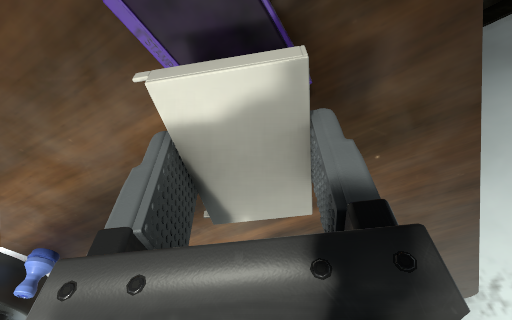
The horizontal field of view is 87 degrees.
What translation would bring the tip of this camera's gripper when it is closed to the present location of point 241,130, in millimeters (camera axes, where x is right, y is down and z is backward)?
(-2, -8, 18)

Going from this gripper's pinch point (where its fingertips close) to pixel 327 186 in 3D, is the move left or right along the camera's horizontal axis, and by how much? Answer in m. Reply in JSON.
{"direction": "right", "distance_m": 0.028}

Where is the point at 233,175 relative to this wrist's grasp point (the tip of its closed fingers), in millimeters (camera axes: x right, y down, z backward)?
(-7, 12, -1)

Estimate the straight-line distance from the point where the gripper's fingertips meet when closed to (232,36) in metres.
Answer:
0.06

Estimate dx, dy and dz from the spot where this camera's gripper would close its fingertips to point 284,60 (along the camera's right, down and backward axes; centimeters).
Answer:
(1.4, -3.0, 3.9)

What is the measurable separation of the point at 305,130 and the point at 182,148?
0.05 m

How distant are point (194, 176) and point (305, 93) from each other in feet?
0.22

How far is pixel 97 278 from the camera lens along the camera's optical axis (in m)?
0.07

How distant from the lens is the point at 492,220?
1.593 ft

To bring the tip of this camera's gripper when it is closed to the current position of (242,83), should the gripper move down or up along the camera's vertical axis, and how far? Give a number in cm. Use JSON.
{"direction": "up", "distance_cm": 2.4}

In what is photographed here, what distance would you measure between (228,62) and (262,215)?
0.295 feet

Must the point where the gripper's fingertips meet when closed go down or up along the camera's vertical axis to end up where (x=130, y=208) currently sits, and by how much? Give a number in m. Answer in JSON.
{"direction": "down", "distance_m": 0.020}

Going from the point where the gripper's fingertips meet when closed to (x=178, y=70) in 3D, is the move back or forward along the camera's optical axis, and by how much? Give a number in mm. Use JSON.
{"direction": "back", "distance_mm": 31}

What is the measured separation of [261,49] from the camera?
137 mm

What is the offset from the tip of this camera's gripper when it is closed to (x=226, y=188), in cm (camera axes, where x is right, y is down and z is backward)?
(-1.1, 1.9, -0.7)

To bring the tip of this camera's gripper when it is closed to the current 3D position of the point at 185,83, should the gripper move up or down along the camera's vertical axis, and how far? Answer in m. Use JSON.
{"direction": "up", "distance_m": 0.023}

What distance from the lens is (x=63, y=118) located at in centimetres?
17.7

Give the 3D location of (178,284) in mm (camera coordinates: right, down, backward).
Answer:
(-18, 29, -62)

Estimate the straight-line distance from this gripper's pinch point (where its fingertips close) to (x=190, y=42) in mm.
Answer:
61

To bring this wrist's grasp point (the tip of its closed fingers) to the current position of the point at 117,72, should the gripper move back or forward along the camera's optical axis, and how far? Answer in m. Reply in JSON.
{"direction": "forward", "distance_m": 0.024}
